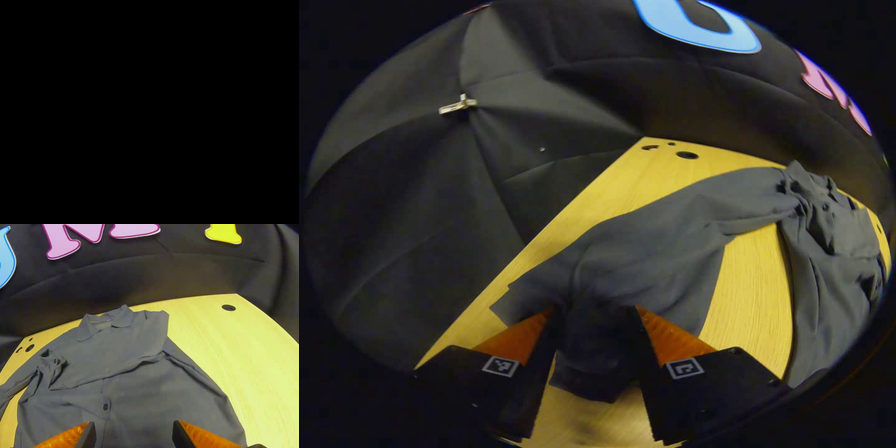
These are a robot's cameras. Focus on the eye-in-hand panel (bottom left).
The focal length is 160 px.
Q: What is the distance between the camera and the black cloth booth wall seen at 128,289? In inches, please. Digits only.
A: 22.1
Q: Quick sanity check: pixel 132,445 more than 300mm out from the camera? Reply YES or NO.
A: NO.
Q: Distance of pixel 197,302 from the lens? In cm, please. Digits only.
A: 60.6
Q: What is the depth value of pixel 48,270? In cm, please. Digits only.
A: 40.0
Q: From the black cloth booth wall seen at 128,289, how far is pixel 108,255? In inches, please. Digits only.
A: 6.9
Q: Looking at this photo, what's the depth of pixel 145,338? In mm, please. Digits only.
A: 425
